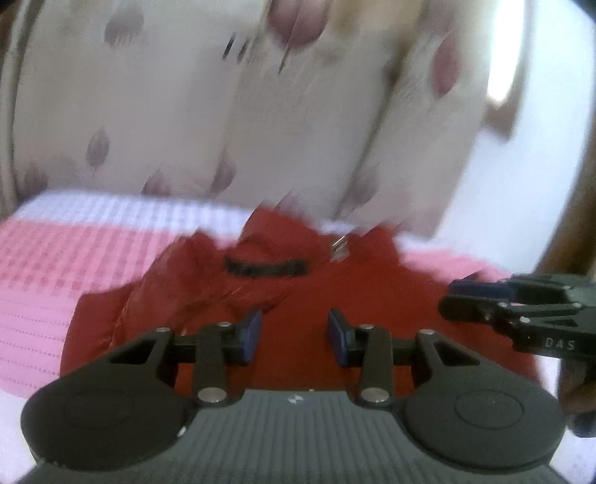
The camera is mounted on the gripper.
distance from camera to the white wall at pixel (x=521, y=223): 62.5 centimeters
